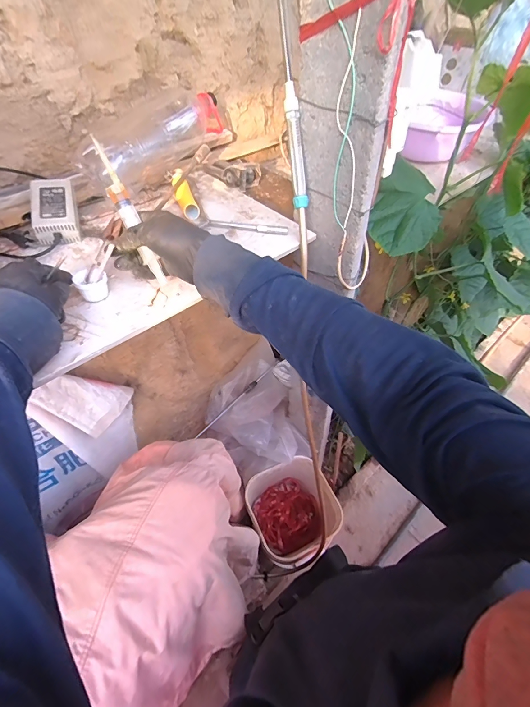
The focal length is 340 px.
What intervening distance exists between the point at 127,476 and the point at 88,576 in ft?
0.620

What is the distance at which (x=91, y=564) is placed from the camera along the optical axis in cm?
50.9

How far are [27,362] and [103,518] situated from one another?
355 millimetres

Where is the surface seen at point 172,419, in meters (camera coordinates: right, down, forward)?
(-0.256, 0.181, 0.931)

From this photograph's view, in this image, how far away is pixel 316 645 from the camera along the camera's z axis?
0.312m

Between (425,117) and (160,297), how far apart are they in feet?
3.513

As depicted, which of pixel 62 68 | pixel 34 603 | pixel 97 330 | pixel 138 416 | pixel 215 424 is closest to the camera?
pixel 34 603

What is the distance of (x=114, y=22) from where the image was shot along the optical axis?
0.593 metres

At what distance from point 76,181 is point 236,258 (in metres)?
0.427

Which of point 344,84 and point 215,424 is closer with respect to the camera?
point 344,84

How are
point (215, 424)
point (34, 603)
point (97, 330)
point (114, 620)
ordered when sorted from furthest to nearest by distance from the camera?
point (215, 424) > point (114, 620) > point (97, 330) > point (34, 603)

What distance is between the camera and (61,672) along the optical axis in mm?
231

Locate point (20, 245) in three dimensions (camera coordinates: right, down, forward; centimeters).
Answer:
(-37.0, -16.4, 51.0)

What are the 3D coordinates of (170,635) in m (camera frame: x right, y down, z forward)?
(-0.144, 0.427, 0.510)

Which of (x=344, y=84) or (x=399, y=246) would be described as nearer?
(x=344, y=84)

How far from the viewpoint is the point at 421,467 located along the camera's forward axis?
0.307 m

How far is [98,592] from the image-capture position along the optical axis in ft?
1.598

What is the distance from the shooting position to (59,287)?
37.7cm

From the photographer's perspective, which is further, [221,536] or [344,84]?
[221,536]

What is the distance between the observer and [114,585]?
0.487 metres

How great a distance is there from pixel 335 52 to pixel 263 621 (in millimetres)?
741

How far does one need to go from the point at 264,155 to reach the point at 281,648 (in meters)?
0.964

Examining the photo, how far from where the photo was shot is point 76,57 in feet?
1.870
